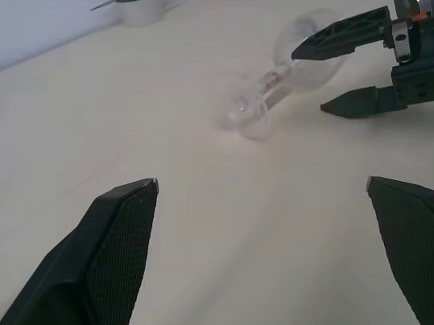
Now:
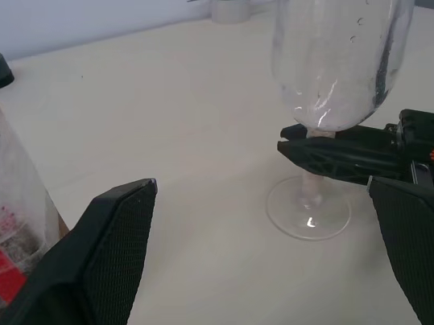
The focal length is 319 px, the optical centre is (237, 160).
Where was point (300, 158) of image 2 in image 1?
moved
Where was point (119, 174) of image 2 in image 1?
[41, 227]
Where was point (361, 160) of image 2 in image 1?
moved
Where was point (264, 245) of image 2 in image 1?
[215, 271]
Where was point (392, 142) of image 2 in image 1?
moved
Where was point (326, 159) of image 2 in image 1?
moved
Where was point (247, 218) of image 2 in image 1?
[192, 243]
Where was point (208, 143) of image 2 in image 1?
[138, 166]
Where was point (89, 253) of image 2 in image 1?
on the gripper
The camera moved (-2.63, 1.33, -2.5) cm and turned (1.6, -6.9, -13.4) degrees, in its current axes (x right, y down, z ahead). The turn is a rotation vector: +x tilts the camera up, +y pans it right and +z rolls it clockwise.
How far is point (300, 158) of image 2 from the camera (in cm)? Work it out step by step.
Same point in image 1: it moved, so can't triangulate
Depth by eye ≈ 21.1 cm
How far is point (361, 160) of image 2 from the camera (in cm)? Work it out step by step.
Same point in image 1: it moved, so can't triangulate
Depth by eye ≈ 19.2 cm
